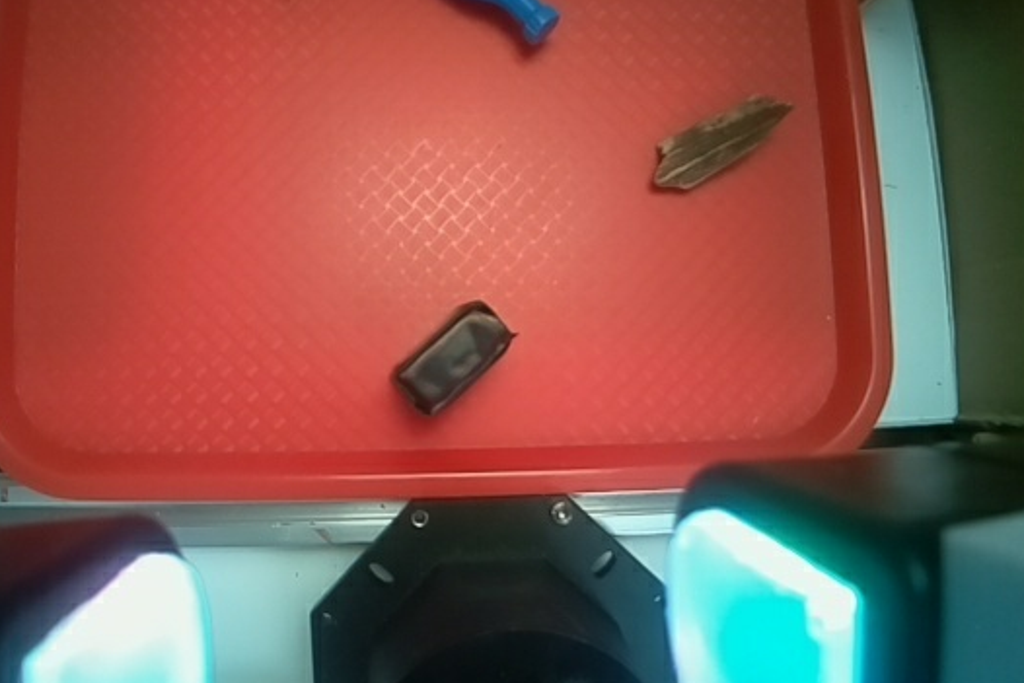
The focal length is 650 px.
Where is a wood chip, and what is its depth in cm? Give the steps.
Location: (721, 146)
Edges: (653, 177), (790, 108)
Size in the image = sqrt((790 - 653)^2 + (177 - 108)^2) = 153 px
Real size: about 7.0 cm
Depth = focal length * real size / size in the image = 650 * 7.0 / 153 = 29.7 cm
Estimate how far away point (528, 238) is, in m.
0.287
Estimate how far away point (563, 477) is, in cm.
26.9
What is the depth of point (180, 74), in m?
0.287
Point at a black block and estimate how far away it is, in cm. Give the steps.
Location: (452, 355)
Edges: (408, 400), (497, 318)
Size in the image = sqrt((497 - 408)^2 + (400 - 318)^2) = 121 px
Real size: about 4.5 cm
Depth = focal length * real size / size in the image = 650 * 4.5 / 121 = 24.2 cm
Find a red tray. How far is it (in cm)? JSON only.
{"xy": [421, 466], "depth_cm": 27.3}
